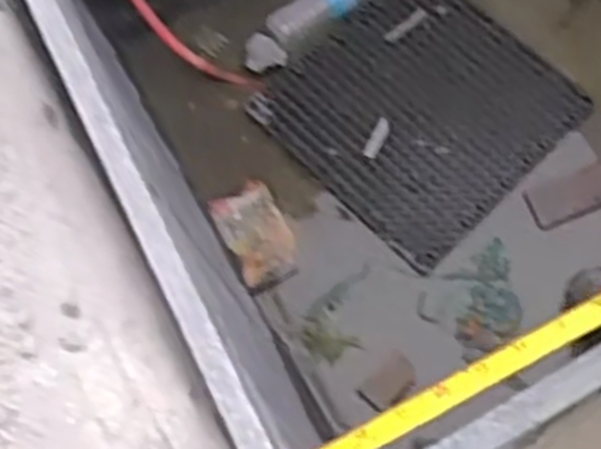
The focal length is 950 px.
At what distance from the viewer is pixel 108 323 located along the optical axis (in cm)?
65.0

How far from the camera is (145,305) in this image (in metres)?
0.650

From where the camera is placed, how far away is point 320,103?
1896mm

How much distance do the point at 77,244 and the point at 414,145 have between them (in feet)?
4.088

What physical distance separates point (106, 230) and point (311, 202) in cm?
117.3

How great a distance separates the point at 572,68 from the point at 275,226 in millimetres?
709

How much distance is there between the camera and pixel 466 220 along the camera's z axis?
1.779 meters

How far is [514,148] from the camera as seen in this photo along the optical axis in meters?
1.827

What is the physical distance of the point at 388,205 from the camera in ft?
5.951

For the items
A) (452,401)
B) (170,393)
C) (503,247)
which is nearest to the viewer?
(452,401)

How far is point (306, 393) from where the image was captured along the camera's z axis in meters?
1.645

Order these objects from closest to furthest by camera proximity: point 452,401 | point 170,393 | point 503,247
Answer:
point 452,401, point 170,393, point 503,247

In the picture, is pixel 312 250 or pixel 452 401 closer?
pixel 452 401

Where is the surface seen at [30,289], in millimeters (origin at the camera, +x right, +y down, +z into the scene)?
(-175, 42, 669)

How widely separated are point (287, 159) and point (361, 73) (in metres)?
0.230

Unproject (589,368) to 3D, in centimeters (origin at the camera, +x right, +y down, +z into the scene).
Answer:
(16.8, 8.4, 54.1)

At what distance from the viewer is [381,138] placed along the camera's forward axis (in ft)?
6.089

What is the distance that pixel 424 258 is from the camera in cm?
175.2

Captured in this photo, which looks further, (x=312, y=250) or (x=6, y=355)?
(x=312, y=250)

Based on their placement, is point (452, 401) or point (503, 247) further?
point (503, 247)

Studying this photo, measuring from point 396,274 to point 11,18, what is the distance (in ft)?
3.598

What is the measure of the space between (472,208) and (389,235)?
0.547 ft

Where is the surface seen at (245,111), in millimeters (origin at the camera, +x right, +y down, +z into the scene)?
(-106, -223, 1910)
